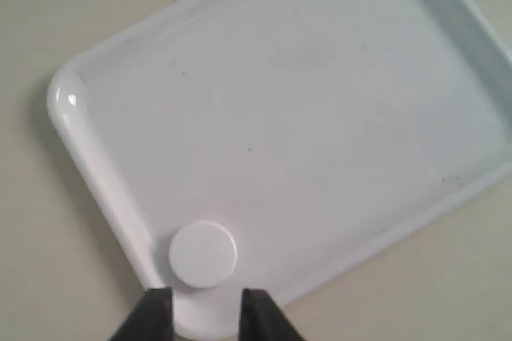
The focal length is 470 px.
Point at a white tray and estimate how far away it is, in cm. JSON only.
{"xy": [316, 124], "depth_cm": 29.2}
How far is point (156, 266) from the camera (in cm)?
27.7
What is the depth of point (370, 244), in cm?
26.6
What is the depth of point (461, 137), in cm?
27.8
